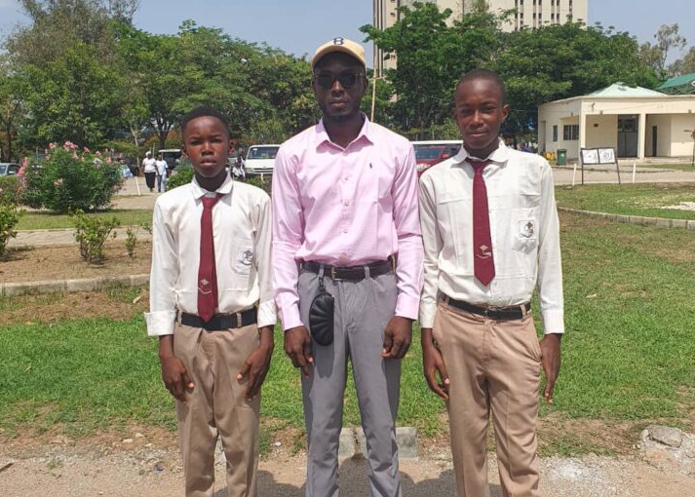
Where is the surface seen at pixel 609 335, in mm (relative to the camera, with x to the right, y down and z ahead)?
(2099, 698, 5571)

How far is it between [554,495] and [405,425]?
0.98m

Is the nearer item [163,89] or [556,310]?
[556,310]

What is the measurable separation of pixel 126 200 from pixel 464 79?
2046 cm

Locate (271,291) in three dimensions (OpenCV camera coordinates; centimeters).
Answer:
(-30, 17, 275)

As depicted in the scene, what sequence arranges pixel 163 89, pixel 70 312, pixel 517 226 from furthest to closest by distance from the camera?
pixel 163 89, pixel 70 312, pixel 517 226

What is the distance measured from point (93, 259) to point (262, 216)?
268 inches

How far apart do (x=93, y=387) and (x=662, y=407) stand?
363 centimetres

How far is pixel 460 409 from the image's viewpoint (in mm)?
2694

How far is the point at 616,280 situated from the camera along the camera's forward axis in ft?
25.0

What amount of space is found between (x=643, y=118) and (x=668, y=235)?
33763 millimetres

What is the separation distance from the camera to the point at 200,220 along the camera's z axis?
9.02 feet

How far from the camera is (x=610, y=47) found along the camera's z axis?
47.6m

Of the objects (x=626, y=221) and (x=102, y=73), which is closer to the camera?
(x=626, y=221)

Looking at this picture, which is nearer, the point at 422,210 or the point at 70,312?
the point at 422,210

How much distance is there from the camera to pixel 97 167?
53.9ft

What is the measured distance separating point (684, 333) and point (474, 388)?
358 centimetres

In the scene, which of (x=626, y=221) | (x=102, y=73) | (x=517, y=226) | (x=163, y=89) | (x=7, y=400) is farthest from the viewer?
(x=163, y=89)

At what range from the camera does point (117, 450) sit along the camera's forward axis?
3.85 m

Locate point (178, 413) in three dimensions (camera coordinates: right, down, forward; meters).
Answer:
(-0.69, 0.68, 2.85)

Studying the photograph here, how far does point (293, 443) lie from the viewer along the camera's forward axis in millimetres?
3889

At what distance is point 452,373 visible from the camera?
2688 mm

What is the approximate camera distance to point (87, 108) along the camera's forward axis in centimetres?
3396
